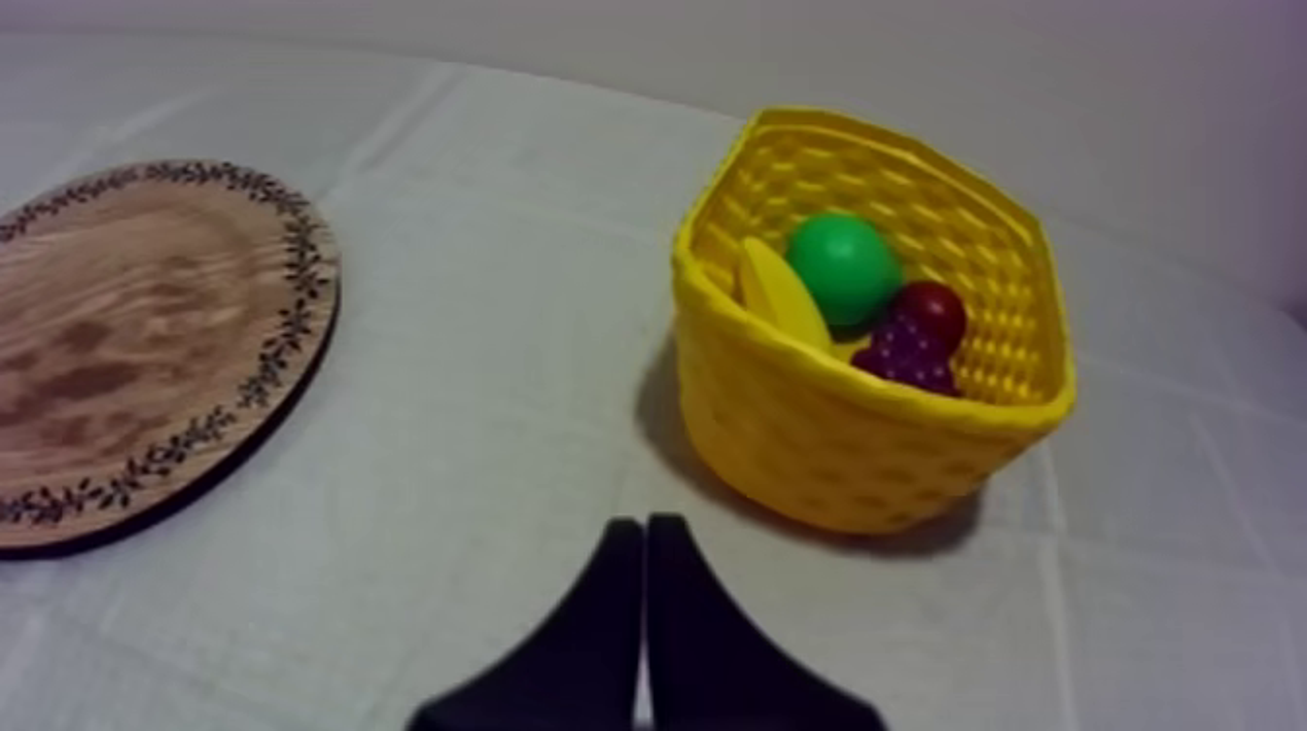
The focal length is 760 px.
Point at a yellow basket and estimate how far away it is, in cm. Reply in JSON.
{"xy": [854, 450], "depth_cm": 28.1}
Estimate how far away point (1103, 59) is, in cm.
55.2
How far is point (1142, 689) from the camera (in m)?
0.30
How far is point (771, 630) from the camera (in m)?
0.29
